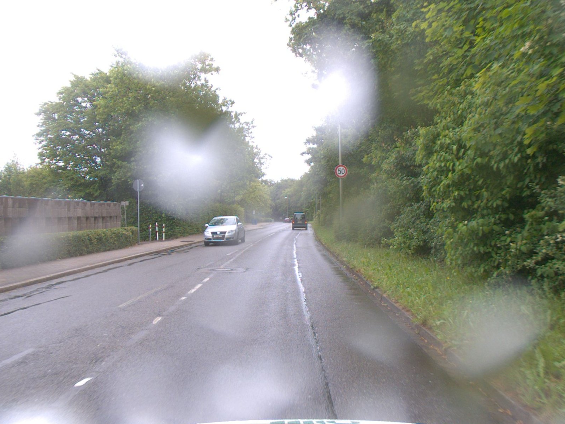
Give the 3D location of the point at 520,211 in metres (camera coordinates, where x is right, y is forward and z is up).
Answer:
(3.55, 8.47, 0.01)

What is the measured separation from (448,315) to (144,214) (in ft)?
106

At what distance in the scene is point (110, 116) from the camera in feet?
119

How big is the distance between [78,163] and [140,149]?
19.7 ft

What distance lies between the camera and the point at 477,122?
26.6 feet

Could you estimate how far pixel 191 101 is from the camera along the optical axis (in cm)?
3810

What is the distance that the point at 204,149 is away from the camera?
40.6 m

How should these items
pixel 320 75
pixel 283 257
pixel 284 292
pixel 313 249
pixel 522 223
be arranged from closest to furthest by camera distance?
pixel 522 223 → pixel 284 292 → pixel 320 75 → pixel 283 257 → pixel 313 249

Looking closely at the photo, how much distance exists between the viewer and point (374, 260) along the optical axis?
14.6 metres

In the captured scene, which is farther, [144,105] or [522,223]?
[144,105]

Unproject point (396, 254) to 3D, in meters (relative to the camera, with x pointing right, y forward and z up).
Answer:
(3.06, 15.25, -1.08)

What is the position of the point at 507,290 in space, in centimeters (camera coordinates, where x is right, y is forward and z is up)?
(316, 799, -105)

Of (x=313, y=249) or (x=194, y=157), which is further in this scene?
(x=194, y=157)

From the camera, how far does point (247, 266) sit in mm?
16290

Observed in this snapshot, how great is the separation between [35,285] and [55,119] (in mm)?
31716

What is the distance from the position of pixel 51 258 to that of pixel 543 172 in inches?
642

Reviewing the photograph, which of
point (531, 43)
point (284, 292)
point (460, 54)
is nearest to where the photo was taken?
point (531, 43)

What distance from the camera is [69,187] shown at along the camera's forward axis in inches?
1495

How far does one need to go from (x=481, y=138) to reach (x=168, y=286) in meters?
7.69

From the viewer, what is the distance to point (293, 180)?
26.6 meters

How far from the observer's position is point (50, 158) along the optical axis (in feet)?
134

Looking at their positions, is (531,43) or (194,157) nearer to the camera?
(531,43)

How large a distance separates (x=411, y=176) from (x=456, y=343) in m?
7.98
